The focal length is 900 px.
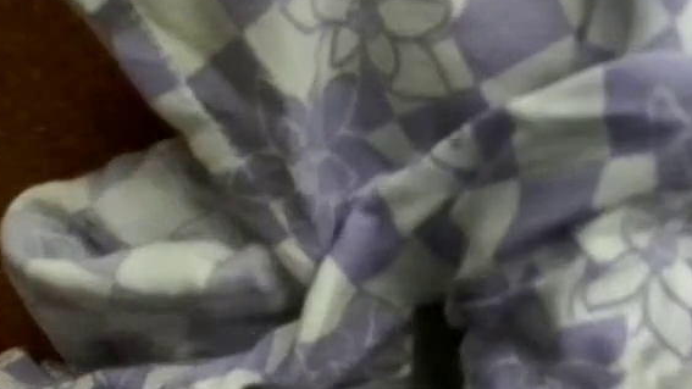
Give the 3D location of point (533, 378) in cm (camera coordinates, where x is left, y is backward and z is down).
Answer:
(-2.6, -12.2, 2.6)

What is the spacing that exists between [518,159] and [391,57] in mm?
27

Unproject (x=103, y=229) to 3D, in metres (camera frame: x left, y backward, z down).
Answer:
(0.046, -0.178, 0.007)

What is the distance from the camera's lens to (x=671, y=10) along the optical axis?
0.376ft

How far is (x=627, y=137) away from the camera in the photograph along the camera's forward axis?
11.3cm

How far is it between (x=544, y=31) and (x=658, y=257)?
3.6 centimetres

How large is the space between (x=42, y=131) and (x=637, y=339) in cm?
13.1

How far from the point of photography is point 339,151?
14.3cm

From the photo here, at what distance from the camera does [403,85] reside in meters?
0.135

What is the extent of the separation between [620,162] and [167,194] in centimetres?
9.0

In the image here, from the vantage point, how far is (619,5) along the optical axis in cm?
11.9

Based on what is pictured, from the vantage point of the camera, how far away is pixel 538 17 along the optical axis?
12.6 cm

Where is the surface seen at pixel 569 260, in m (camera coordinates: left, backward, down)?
(-0.031, -0.121, 0.009)

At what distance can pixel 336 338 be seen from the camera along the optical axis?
0.143m

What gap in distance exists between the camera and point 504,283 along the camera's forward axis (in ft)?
0.415

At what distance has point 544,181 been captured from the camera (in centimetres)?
12.0

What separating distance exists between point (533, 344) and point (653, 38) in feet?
0.145

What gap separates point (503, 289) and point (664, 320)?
0.023 meters
